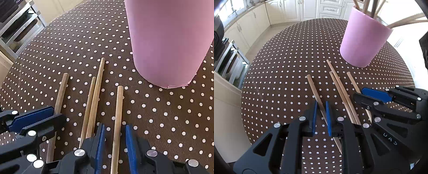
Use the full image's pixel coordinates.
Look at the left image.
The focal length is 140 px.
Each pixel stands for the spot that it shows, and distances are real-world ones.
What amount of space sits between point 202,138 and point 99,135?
92 mm

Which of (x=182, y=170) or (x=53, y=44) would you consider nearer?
(x=182, y=170)

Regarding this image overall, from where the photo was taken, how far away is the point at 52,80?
0.539 ft

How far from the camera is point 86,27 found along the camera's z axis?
20.1 centimetres

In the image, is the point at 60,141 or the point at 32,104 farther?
the point at 32,104

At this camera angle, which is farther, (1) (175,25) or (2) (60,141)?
(2) (60,141)

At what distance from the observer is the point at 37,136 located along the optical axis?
0.086 metres

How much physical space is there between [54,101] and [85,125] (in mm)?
51

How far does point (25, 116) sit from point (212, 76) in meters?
0.195

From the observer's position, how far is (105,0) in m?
0.237

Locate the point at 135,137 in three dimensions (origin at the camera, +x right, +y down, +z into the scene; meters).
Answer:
(0.021, 0.037, 0.093)

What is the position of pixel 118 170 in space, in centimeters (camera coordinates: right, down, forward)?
(0.9, 7.1, 10.0)

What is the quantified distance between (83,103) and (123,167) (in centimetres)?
7.4

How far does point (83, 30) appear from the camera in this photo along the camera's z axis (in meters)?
0.199

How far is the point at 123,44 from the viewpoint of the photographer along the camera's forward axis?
164mm

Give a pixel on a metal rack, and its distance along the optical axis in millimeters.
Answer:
(14, 23), 559 millimeters

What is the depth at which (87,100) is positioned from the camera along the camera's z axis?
139 mm

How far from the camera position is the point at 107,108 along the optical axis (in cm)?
13.0
